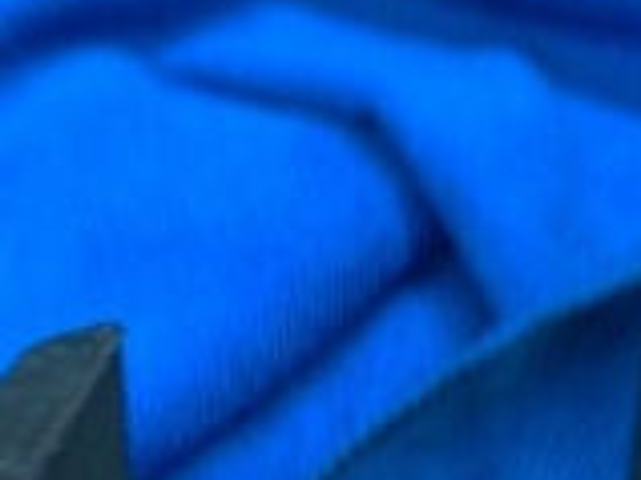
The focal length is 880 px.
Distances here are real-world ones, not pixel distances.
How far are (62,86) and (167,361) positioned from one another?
81mm

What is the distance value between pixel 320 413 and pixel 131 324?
0.125ft

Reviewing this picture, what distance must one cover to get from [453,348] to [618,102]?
0.238 ft

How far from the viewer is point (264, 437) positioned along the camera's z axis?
153 mm

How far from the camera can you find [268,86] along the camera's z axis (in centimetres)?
19.6

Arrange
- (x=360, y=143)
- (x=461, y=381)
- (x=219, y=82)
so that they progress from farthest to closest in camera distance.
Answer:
(x=219, y=82), (x=360, y=143), (x=461, y=381)

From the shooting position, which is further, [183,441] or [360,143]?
[360,143]

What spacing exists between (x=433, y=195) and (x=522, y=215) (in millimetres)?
17

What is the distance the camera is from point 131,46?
0.214m

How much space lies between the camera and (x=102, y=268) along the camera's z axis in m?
0.166

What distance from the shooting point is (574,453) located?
0.142 m

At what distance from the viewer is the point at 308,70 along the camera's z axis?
7.76 inches

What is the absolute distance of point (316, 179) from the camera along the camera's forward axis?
0.564 feet

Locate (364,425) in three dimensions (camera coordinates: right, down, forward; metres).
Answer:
(0.008, 0.033, 0.153)

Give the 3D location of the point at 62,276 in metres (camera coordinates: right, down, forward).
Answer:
(-0.050, 0.007, 0.168)

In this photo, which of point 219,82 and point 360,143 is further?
point 219,82

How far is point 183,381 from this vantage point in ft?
0.492

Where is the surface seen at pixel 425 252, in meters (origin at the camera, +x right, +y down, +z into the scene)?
(0.020, 0.003, 0.171)

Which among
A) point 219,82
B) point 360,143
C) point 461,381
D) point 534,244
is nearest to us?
point 461,381

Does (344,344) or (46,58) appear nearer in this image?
(344,344)

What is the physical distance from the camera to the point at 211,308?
0.157 metres

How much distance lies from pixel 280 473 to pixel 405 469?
2.4 centimetres
